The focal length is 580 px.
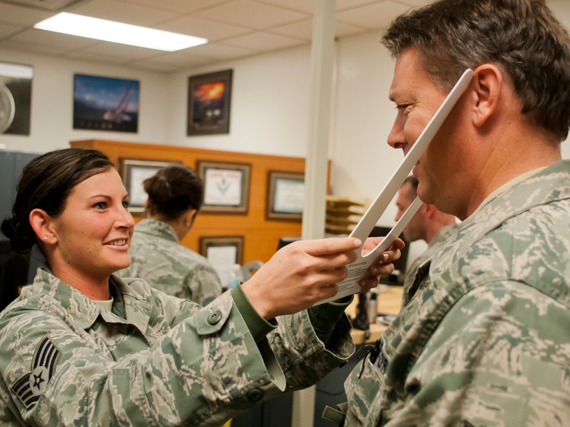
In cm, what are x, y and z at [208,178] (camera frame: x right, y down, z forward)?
(-60, -27, 451)

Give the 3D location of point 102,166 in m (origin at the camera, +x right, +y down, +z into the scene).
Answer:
(-0.49, -0.13, 1.54)

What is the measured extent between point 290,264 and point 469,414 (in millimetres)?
307

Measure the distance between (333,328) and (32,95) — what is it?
20.7ft

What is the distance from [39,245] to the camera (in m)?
1.52

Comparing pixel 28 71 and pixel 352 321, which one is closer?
pixel 352 321

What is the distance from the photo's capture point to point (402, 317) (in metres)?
0.86

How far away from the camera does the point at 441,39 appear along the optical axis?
84 cm

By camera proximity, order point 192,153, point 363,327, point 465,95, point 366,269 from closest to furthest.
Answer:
point 465,95
point 366,269
point 363,327
point 192,153

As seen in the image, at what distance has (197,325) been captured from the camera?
0.85 metres

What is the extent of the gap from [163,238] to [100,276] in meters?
1.18

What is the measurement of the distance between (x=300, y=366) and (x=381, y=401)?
1.42 ft

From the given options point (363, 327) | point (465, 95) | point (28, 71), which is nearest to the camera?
point (465, 95)

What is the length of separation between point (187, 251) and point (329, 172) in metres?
2.73

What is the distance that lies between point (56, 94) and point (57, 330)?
242 inches

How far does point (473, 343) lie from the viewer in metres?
0.63

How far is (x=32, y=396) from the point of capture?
1.07 metres

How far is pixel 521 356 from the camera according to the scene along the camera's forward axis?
2.03 ft

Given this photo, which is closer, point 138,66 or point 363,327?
point 363,327

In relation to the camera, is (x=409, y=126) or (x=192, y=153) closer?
(x=409, y=126)

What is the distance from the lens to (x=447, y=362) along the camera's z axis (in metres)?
0.64

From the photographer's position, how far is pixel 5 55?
247 inches

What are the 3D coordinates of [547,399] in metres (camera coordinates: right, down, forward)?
(0.27, 0.19, 0.61)
